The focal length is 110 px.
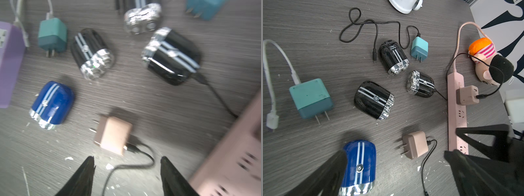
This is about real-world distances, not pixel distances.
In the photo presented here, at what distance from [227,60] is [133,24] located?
0.447ft

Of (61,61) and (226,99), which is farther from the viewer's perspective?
(61,61)

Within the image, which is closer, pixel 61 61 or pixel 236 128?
pixel 236 128

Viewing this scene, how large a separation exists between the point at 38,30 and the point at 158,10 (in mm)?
254

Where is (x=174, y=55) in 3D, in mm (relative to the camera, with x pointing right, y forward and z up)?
(51, 127, 46)

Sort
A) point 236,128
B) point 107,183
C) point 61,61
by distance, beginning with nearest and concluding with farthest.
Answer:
point 236,128, point 107,183, point 61,61

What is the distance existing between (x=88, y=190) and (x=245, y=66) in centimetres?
21.6

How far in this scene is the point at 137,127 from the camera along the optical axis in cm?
16.7

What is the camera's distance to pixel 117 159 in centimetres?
16.9

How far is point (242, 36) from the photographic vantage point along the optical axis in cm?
14.5

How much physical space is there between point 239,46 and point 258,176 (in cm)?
14.2

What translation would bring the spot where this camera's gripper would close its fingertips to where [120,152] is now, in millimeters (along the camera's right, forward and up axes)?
(-14, 45, -14)

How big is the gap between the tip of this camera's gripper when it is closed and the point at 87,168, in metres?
0.036

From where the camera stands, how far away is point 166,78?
0.450 ft

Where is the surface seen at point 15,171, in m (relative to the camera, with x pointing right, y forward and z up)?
(-0.226, 0.215, -0.135)

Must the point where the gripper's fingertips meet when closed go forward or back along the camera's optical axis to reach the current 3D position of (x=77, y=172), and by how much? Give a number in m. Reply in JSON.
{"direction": "back", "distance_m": 0.021}

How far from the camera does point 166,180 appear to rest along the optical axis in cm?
8.0

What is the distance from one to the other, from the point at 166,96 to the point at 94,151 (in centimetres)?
14.1

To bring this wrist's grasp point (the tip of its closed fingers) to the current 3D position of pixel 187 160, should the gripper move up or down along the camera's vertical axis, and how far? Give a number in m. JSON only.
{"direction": "down", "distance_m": 0.028}

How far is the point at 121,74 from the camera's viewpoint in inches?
7.12

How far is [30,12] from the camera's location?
0.247m

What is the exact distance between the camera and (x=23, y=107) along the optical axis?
0.742ft

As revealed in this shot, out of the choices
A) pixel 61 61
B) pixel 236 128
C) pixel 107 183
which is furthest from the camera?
pixel 61 61

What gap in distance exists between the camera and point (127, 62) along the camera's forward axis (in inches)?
7.10

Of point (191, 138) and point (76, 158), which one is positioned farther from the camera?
point (76, 158)

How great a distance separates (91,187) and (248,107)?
193mm

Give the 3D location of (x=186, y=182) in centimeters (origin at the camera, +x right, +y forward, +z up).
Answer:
(3.3, 6.4, -4.7)
